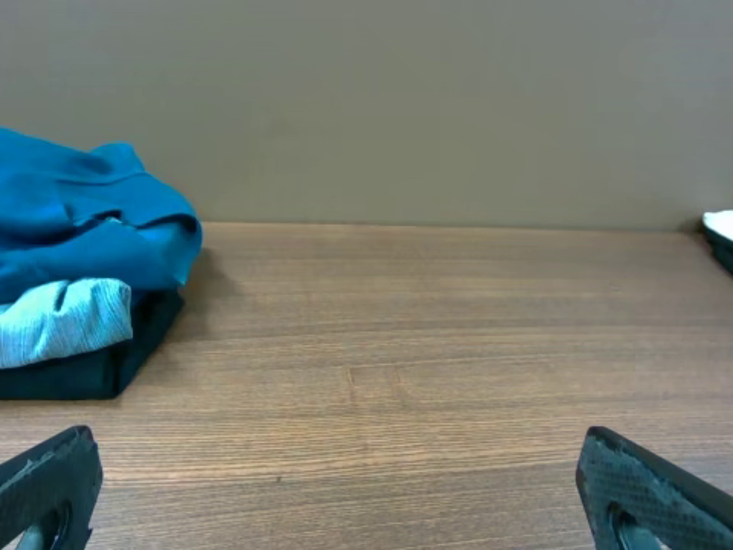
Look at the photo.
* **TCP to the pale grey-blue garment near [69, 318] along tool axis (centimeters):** 19.5
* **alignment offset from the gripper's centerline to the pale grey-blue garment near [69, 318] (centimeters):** 17.2 left, then 8.8 down
